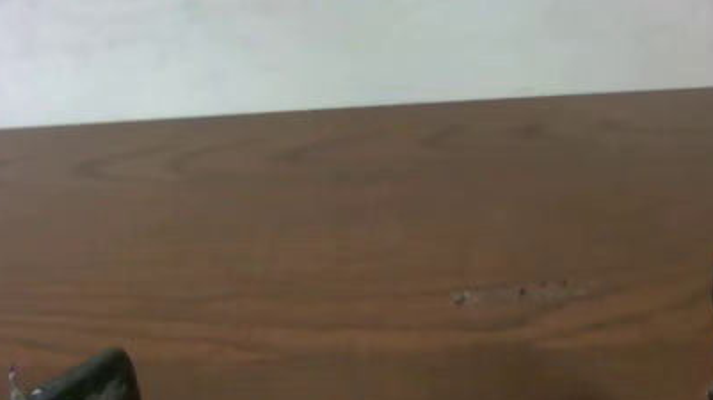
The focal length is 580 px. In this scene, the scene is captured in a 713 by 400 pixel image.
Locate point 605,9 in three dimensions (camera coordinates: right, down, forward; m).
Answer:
(0.244, -0.187, 0.542)

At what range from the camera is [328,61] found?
23.66 inches

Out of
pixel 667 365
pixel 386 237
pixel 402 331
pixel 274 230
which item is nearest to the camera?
pixel 667 365

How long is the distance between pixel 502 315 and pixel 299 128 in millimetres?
326

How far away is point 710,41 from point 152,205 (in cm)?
55.2

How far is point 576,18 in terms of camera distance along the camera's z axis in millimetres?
549

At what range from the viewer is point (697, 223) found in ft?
1.24

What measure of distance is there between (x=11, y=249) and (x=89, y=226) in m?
0.06

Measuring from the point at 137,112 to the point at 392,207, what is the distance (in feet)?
1.15

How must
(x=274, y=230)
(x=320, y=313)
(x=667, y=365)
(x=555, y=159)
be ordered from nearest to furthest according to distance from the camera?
(x=667, y=365) < (x=320, y=313) < (x=274, y=230) < (x=555, y=159)

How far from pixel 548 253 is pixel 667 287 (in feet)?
0.25

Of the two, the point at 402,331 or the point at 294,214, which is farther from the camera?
the point at 294,214

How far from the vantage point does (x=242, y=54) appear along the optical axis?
608mm

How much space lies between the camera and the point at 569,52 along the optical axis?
1.864 ft

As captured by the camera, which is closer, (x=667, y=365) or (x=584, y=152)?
(x=667, y=365)

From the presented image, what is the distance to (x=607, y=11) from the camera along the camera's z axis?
54.3 cm

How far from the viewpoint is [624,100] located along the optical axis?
55.5 cm

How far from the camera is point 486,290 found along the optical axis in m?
0.35

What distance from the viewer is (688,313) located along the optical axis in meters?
0.31

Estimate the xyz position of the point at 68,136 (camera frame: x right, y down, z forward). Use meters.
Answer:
(-0.305, -0.068, 0.648)

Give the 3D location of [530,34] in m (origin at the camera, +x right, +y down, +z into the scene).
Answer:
(0.175, -0.166, 0.563)

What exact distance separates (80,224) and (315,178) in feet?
0.62

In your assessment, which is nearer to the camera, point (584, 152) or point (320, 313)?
point (320, 313)
